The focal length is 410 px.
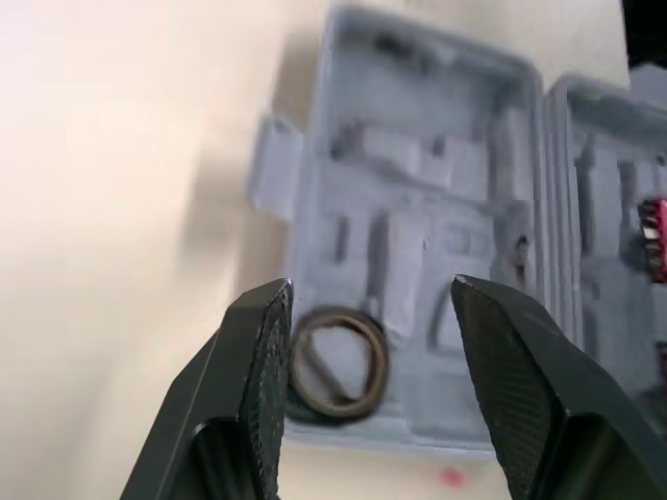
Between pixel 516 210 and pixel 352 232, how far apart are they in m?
0.087

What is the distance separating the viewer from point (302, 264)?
17.4 cm

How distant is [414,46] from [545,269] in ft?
0.435

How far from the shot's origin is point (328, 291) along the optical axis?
6.93 inches

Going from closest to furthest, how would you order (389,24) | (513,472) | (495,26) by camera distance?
(513,472), (389,24), (495,26)

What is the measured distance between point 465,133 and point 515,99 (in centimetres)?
3.8

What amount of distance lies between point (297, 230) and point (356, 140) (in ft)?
0.195

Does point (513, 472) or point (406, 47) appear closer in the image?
point (513, 472)

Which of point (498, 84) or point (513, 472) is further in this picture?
point (498, 84)

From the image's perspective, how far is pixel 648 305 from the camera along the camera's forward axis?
217 mm

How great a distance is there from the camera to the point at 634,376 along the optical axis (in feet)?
0.679

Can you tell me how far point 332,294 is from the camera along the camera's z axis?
17.6 cm

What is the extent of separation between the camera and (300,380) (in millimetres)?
161

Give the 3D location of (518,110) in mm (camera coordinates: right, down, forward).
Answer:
(97, -76, 225)

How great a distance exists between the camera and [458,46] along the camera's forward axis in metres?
0.218

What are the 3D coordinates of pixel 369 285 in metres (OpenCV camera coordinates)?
(0.013, 0.016, 0.181)

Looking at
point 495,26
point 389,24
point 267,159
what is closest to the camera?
point 267,159

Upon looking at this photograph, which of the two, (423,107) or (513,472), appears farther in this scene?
(423,107)

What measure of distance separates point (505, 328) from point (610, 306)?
0.601 feet

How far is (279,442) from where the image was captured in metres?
0.074

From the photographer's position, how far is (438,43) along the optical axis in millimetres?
216

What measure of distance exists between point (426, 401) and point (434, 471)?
3.1 cm

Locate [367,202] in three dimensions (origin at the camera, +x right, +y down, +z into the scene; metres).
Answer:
(0.012, -0.022, 0.192)
